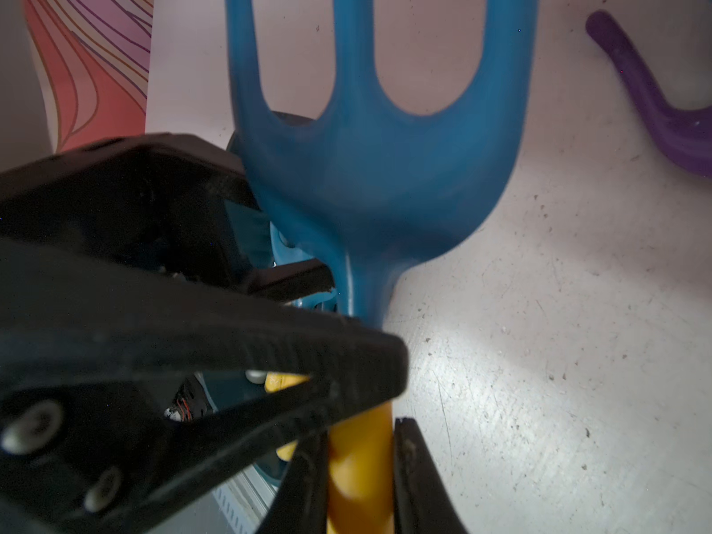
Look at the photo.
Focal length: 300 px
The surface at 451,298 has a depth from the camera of 200 mm.
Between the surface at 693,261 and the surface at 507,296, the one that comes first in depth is the surface at 693,261.
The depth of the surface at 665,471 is 137 mm.
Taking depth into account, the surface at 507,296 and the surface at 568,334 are 36 mm apart.
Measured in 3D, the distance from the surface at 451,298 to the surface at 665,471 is 126 mm.
